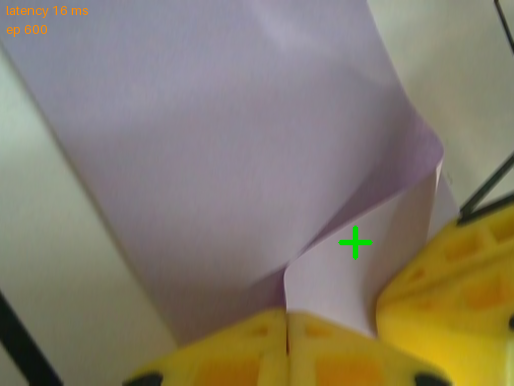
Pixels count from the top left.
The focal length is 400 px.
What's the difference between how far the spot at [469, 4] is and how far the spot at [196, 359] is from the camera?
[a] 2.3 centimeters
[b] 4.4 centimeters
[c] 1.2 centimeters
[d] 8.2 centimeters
d
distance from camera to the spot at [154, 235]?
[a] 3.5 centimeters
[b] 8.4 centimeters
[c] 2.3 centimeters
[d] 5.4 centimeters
b
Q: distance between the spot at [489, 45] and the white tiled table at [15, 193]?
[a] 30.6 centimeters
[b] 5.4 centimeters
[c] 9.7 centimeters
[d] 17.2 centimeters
d
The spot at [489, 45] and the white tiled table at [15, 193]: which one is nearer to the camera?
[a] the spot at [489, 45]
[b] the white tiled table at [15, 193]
b
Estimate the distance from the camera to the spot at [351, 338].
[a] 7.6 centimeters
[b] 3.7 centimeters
a
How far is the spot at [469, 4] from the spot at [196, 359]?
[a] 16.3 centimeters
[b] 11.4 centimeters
a
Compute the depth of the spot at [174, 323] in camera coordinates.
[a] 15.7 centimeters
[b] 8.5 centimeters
b
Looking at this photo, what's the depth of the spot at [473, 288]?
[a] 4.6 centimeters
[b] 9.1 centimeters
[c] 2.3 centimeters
b
